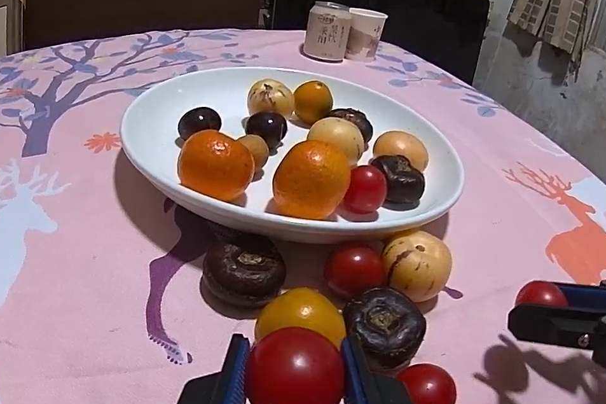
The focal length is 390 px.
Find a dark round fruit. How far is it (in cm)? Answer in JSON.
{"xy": [198, 119], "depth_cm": 26.8}
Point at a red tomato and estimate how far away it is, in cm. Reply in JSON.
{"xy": [293, 369], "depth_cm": 10.3}
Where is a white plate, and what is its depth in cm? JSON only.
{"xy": [148, 128], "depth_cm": 26.7}
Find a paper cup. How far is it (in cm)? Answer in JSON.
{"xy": [367, 22], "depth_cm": 53.0}
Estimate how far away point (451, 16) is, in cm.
135.3
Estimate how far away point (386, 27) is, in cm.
130.5
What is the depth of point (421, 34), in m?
1.370
